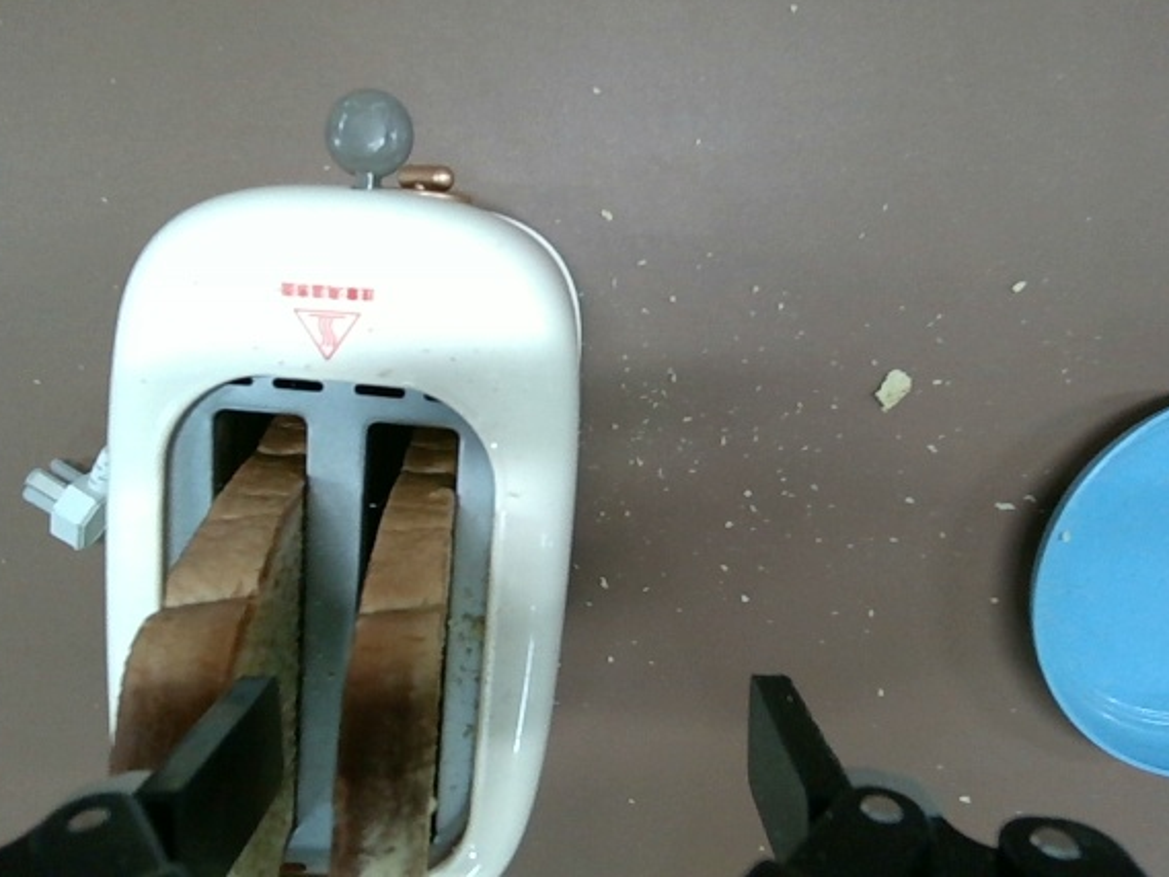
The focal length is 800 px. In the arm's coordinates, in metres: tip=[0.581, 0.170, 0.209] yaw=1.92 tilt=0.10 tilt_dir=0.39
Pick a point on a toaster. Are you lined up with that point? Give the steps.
Toaster: at (346, 510)
Spot straight below the gripper: (529, 578)
Gap right in the image ≈ -0.050 m
Gap up in the image ≈ 0.019 m
Image right, in the arm's axes = (cos(yaw), sin(yaw)) = (cos(1.92), sin(1.92)) = (-0.342, 0.940)
Image up, in the arm's axes = (-sin(yaw), cos(yaw)) = (-0.940, -0.342)
Move = gap right × image right + gap up × image up = -0.050 × (-0.342, 0.940) + 0.019 × (-0.940, -0.342) = (-0.001, -0.053) m
Target = tip + move = (0.581, 0.170) + (-0.001, -0.053) = (0.580, 0.117) m
Distance to move = √((-0.001)² + (-0.053)²) = 0.053 m
Lined up (within 0.02 m)? 0.053 ≥ 0.02, so no
